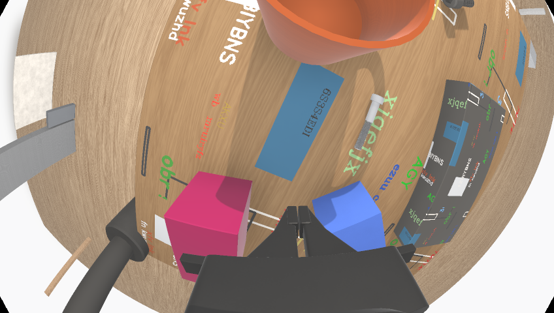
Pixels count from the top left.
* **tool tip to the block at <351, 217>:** 57 millimetres
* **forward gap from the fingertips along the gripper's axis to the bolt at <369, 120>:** 52 millimetres
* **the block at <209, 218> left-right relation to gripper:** left
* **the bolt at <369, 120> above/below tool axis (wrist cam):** up 59 millimetres
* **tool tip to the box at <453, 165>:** 173 millimetres
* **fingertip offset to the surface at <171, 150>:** left 128 millimetres, up 26 millimetres and forward 65 millimetres
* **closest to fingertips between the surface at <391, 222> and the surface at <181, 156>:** the surface at <181, 156>
